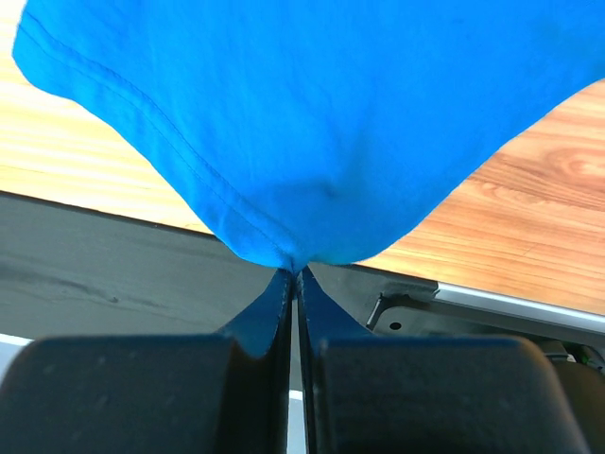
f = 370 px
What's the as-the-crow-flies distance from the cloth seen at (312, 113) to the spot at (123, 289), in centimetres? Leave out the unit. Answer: 14.9
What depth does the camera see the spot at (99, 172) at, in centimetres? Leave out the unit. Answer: 16.9
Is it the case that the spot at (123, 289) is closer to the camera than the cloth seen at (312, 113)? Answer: Nope
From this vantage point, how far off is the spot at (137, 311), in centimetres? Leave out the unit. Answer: 21.9
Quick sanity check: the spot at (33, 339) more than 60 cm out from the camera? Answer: Nope
